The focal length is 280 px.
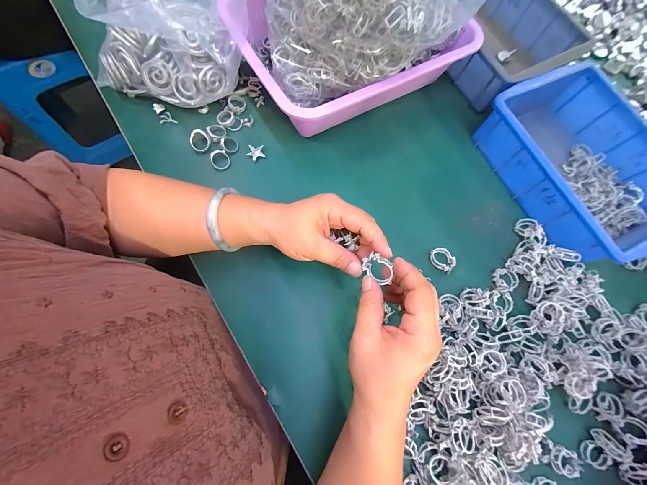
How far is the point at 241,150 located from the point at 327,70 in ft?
0.475

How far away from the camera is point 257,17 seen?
1.256 ft

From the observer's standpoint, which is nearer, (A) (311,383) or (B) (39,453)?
(B) (39,453)

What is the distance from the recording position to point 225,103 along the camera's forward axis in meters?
0.384

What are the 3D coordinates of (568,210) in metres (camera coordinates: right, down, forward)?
(0.289, -0.038, 0.327)

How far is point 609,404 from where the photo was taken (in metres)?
0.308

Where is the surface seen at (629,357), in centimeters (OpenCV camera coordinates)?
(35.0, 13.1, 31.8)

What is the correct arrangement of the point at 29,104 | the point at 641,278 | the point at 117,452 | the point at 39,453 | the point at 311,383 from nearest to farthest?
the point at 39,453 → the point at 117,452 → the point at 311,383 → the point at 641,278 → the point at 29,104

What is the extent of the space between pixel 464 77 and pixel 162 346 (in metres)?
0.517

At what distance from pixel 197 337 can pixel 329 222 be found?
151mm

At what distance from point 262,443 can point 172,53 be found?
43.7cm

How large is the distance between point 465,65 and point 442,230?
26.0 centimetres

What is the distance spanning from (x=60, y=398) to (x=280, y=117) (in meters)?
0.366

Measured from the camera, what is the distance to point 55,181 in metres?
0.229

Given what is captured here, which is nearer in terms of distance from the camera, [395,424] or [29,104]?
[395,424]

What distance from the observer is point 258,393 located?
325mm

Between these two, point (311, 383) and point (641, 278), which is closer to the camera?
point (311, 383)

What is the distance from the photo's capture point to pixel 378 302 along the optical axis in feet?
0.778

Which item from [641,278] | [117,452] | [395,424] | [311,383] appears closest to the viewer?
[117,452]

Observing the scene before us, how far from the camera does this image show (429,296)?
0.217 metres

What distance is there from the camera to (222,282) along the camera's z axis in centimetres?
31.8

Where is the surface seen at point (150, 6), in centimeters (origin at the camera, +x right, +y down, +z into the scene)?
(-16.3, -22.3, 26.1)

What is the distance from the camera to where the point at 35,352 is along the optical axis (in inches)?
5.96
